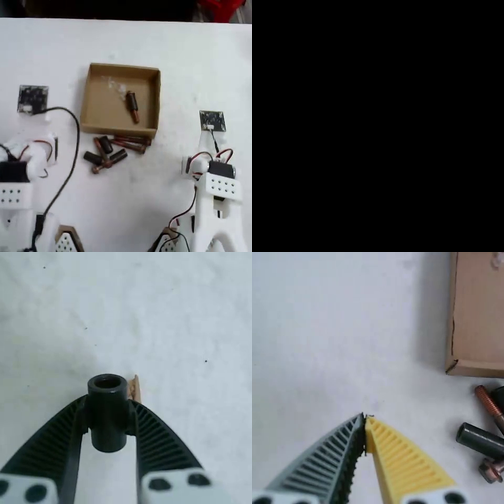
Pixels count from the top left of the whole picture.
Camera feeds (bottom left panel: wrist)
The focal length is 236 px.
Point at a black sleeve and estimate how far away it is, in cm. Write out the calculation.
Pixel: (107, 416)
Opposite edges: (107, 374), (107, 452)
Size in pixels = 452 − 374 = 78 px
True size ≈ 4.1 cm
Distance from the camera = focal length × true size / size in pixels = 236 × 4.1 / 78 = 12.4 cm
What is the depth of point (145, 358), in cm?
14.1
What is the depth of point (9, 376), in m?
0.139
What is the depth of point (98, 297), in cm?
13.6
